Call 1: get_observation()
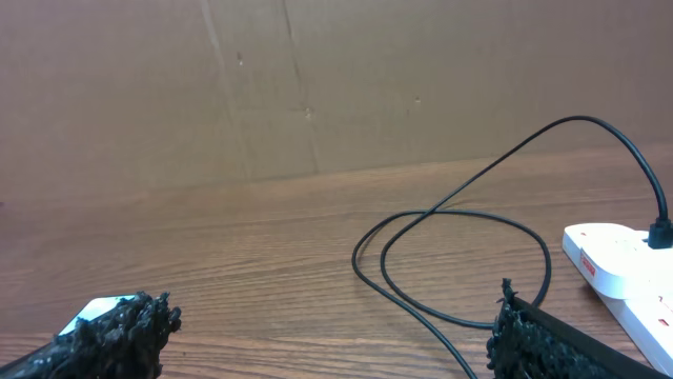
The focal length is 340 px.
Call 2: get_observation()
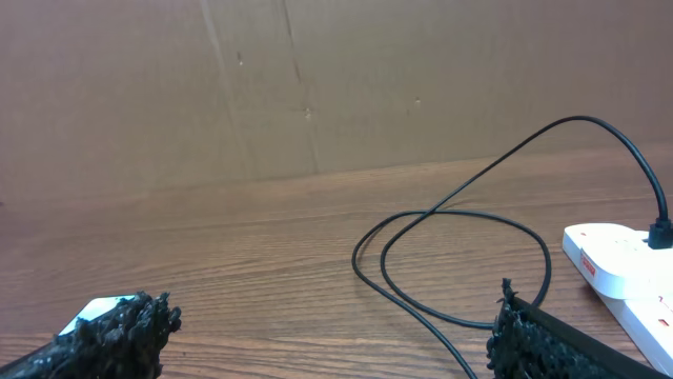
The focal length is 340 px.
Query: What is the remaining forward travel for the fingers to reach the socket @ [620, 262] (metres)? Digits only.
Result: 0.143
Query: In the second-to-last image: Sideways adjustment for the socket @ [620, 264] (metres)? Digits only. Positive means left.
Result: -0.219
